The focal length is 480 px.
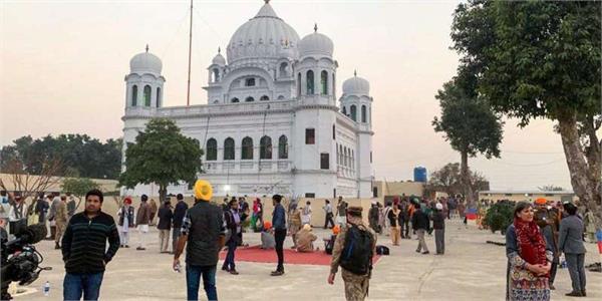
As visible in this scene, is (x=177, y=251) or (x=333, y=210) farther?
(x=333, y=210)

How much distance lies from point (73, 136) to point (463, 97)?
2229 inches

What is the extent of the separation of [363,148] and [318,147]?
1311 cm

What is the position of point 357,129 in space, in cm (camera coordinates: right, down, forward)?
(604, -219, 5088)

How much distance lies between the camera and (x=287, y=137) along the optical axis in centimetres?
4097

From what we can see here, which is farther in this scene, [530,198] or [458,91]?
[530,198]

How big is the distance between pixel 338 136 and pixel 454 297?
3567 centimetres

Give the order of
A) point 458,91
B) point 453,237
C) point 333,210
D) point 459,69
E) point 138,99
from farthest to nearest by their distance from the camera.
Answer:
1. point 138,99
2. point 458,91
3. point 333,210
4. point 453,237
5. point 459,69

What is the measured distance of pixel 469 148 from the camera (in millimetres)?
36969

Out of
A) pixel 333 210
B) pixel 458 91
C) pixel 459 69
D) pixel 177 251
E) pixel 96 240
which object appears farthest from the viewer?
pixel 458 91

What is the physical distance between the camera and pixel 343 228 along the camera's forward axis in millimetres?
5590

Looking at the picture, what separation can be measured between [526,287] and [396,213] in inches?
547

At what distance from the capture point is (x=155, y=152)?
32250 mm

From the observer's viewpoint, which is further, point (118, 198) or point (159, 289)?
point (118, 198)

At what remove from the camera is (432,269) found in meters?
11.6

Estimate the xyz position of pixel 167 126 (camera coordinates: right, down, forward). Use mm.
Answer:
(-9519, -1676, 33906)

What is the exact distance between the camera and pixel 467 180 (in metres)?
36.2

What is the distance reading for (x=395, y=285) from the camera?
9250 millimetres

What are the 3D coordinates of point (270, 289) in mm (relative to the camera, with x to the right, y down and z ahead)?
(-561, 2546, 8742)

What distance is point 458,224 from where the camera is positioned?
3338cm

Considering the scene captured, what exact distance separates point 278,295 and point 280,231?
2364 mm

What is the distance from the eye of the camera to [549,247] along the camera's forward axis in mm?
9188

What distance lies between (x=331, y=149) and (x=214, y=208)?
110 feet
